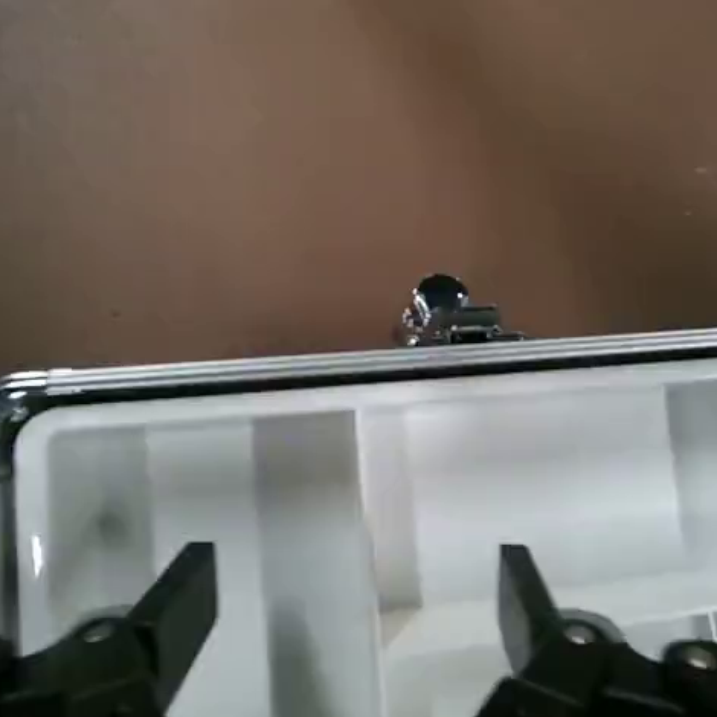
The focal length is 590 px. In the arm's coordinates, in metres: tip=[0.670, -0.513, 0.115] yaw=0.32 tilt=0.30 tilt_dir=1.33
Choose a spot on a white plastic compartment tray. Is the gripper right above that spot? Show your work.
White plastic compartment tray: at (675, 495)
Going straight down, the gripper lands at: (351, 545)
Offset right in the image ≈ 0.110 m
Offset up in the image ≈ 0.014 m
Image right, in the arm's axes = (cos(yaw), sin(yaw)) = (cos(0.32), sin(0.32)) = (0.949, 0.315)
Image up, in the arm's axes = (-sin(yaw), cos(yaw)) = (-0.315, 0.949)
Move = offset right × image right + offset up × image up = 0.110 × (0.949, 0.315) + 0.014 × (-0.315, 0.949) = (0.100, 0.048) m
New position = tip + move = (0.670, -0.513) + (0.100, 0.048) = (0.770, -0.465) m
Length of the move = √(0.100² + 0.048²) = 0.111 m
Lined up (within 0.02 m)? 0.111 ≥ 0.02, so no
